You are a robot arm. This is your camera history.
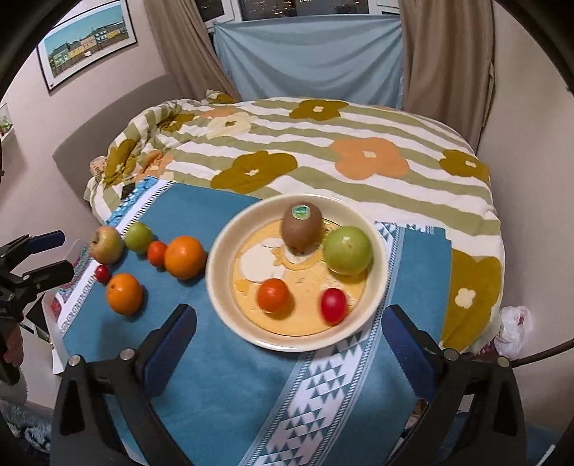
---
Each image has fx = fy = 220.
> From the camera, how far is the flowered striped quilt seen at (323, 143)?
Roughly 74.6 cm
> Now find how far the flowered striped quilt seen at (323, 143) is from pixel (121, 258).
Roughly 72.9 cm
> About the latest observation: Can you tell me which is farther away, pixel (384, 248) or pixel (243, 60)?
Pixel (243, 60)
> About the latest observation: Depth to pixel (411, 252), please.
Roughly 24.7 cm
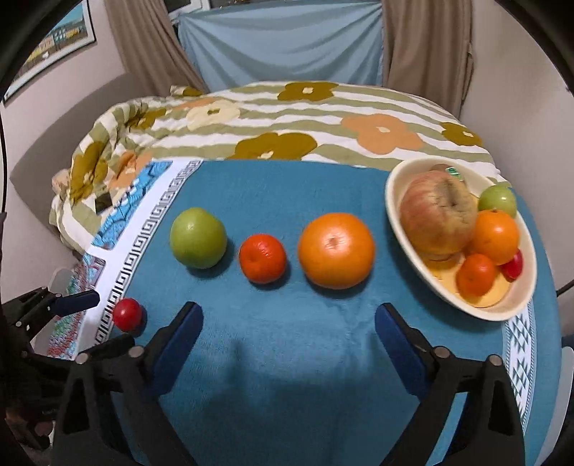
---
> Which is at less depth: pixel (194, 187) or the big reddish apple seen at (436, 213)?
The big reddish apple seen at (436, 213)
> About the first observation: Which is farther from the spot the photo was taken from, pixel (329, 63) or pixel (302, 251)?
Pixel (329, 63)
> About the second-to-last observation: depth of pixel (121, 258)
Roughly 32.2 cm
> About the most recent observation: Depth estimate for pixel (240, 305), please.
Roughly 17.3 cm
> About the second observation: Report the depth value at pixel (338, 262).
Roughly 14.3 cm
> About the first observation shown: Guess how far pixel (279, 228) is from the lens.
Roughly 29.7 cm
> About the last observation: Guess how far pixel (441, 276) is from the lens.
Roughly 15.9 cm
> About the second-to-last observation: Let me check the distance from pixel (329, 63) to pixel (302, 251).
Roughly 139.6 cm
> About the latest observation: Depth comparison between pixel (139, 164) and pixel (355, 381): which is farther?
Pixel (139, 164)
